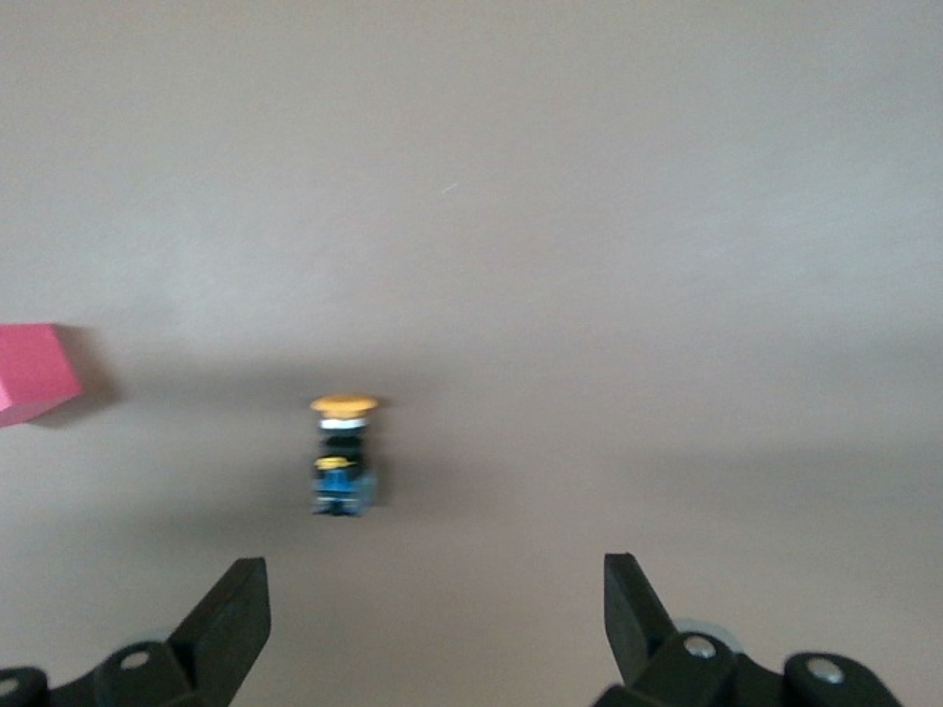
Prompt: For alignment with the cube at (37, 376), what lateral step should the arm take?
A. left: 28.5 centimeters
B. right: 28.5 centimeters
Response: A

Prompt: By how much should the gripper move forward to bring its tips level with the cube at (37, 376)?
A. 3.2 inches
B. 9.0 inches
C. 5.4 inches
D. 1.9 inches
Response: B

